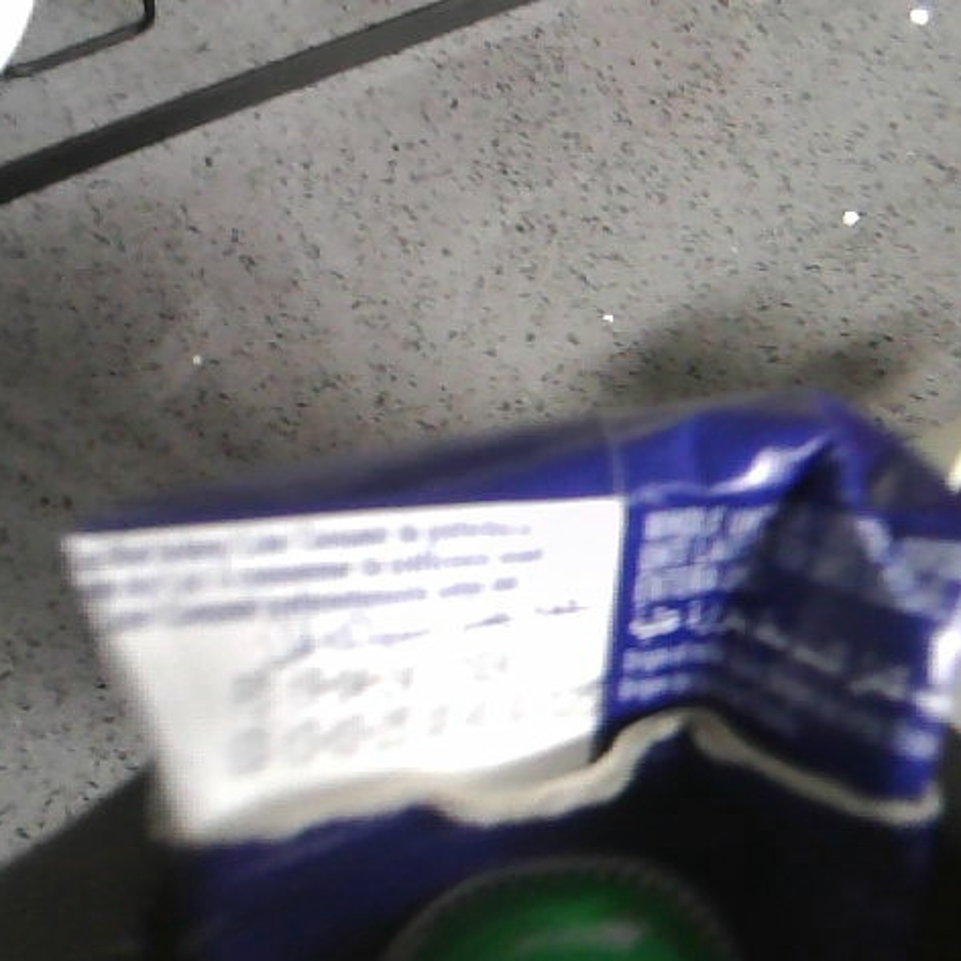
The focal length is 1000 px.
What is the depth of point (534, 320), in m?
0.30
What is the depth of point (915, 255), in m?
0.32
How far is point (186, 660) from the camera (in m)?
0.06
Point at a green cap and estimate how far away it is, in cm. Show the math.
Location: (560, 917)
Endpoints: (418, 917), (715, 917)
Size in the image = 715 − 418 = 297 px
True size ≈ 2.3 cm
Distance = focal length × true size ÷ size in the image = 1000 × 2.3 ÷ 297 = 7.7 cm
